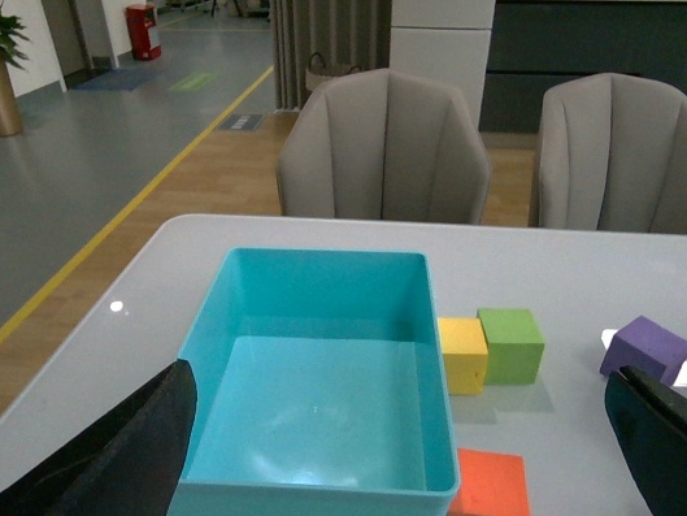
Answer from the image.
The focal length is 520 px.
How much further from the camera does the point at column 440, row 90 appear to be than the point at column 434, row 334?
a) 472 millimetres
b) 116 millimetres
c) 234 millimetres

a

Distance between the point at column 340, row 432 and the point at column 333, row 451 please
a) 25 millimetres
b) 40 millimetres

a

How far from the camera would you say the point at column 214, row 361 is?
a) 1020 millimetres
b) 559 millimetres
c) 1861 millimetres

b

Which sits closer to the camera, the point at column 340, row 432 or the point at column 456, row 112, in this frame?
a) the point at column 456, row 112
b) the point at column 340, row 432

b

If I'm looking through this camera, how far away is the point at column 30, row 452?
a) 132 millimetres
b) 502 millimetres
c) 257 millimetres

b

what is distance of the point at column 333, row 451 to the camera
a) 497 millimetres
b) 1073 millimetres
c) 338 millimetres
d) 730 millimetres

a

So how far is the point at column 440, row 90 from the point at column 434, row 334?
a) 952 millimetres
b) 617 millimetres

b

